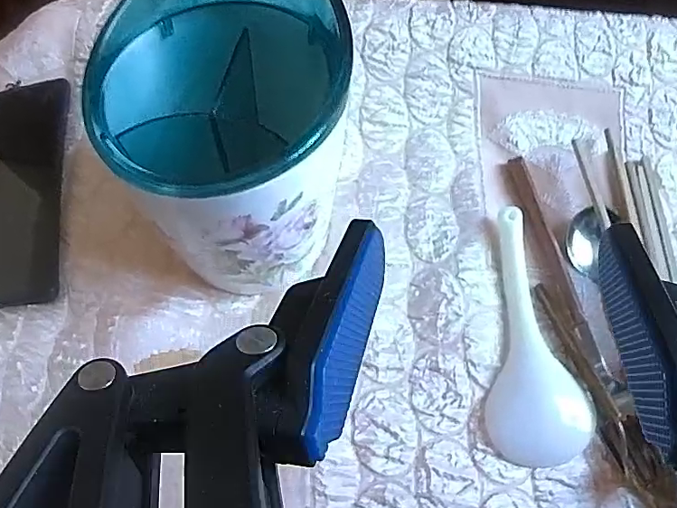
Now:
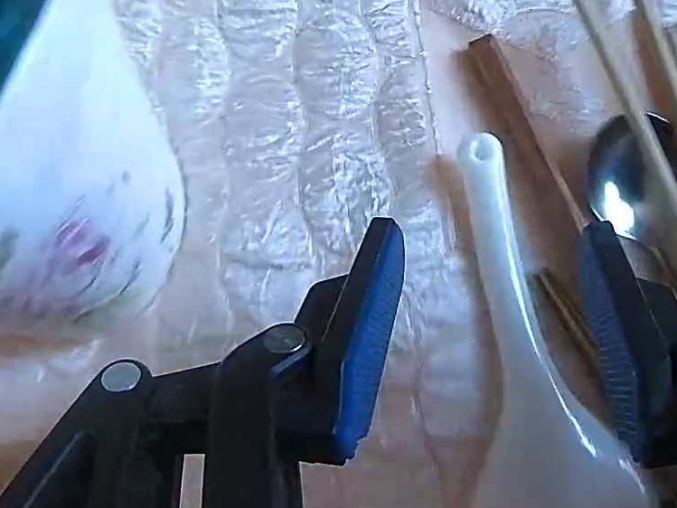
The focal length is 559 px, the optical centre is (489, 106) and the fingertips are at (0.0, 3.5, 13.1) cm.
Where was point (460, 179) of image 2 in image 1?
[497, 230]
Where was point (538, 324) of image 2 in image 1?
[534, 312]
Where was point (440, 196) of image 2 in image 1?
[485, 238]
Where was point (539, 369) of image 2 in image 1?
[533, 334]
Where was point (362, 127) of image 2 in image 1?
[443, 198]
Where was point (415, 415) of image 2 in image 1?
[461, 351]
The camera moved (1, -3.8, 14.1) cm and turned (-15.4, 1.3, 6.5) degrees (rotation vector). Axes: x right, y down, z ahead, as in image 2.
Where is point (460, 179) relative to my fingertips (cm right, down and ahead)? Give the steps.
Match in image 1: (497, 230)
Lens distortion: small
Without the rotation = (497, 230) rotated by (15.4, -1.3, -6.5) degrees = (489, 77)
Shift in y = 77 - 179 = -102 px
Pixels from centre = 77 - 106 = -29 px
Depth = (focal length × move down - pixels from centre × move ahead) / shift = (559 × (-3.8) - (-29) × 14.1) / (-102) = (-2124.2 - (-408.9)) / (-102) = -1715.3 / (-102) = 16.8 cm
Right of the camera = (x - centre x) × depth / focal length = (460 - 489) × 16.8 / 559 = -0.9 cm
Down from the camera = (y - centre y) × depth / focal length = (179 - 106) × 16.8 / 559 = 2.2 cm
From the fingertips = (right, down, depth) - fingertips = (-0.9, 2.2, 16.8) - (0.0, 3.5, 13.1) = (-0.9, -1.3, 3.7) cm
Is that point where the fingertips would close? no
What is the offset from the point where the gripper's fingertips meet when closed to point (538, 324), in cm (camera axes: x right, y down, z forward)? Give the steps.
Match in image 1: (534, 312)
Lens distortion: small
Without the rotation = (534, 312) rotated by (15.4, -1.3, -6.5) degrees = (532, 148)
Shift in y = 148 - 324 = -176 px
Pixels from centre = 148 - 106 = 42 px
Depth = (focal length × move down - pixels from centre × move ahead) / shift = (559 × (-3.8) - 42 × 14.1) / (-176) = (-2124.2 - 592.2) / (-176) = -2716.4 / (-176) = 15.4 cm
Right of the camera ≈ 1.4 cm
Down from the camera ≈ 6.3 cm
From the fingertips = (right, down, depth) - fingertips = (1.4, 6.3, 15.4) - (0.0, 3.5, 13.1) = (1.4, 2.8, 2.3) cm
Is that point where the fingertips would close? no
